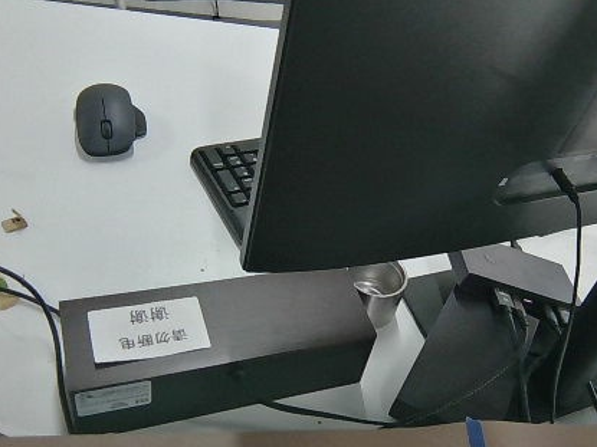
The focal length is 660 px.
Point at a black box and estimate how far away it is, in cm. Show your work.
Pixel: (289, 335)
Endpoints: (66, 369), (373, 328)
Apparent size = √((373 − 66)² + (369 − 328)²) = 310 px
Real size ≈ 22.4 cm
Depth = focal length × real size ÷ apparent size = 660 × 22.4 ÷ 310 = 47.7 cm
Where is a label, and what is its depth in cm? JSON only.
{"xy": [104, 400], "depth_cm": 46.1}
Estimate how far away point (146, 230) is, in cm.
64.2
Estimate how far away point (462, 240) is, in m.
0.50
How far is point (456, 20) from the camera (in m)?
0.34
